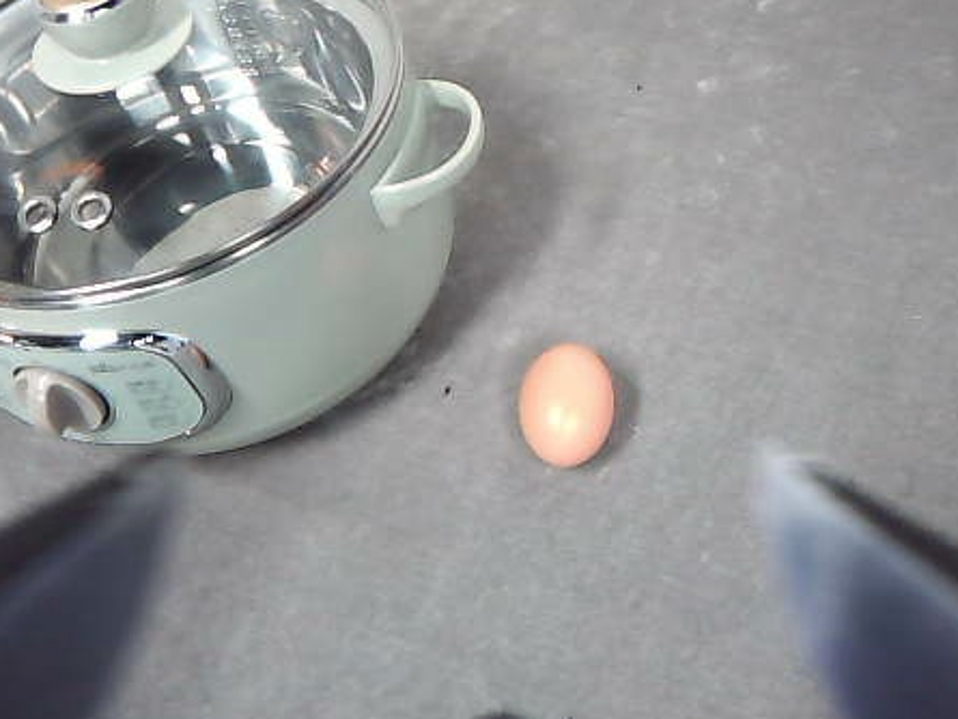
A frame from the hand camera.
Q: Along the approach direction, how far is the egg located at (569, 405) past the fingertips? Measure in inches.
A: 10.1 inches.
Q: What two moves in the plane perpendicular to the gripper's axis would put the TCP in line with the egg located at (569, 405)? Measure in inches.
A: 1.4 inches to the right, 5.1 inches down.
